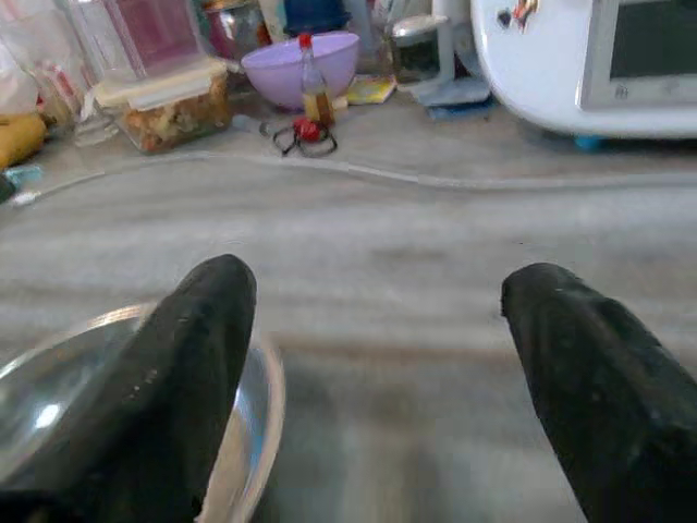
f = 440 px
The point at (x=127, y=173) closer than the point at (x=494, y=46)? Answer yes or no.
=> no
How far does the camera sit from the point at (x=492, y=16)?
=> about 11.9 inches
Please tell me the depth of the point at (x=160, y=341) as seen from the camera.
=> about 2.5 inches
Guess how far the point at (x=363, y=301) is from the lens.
=> about 8.2 inches
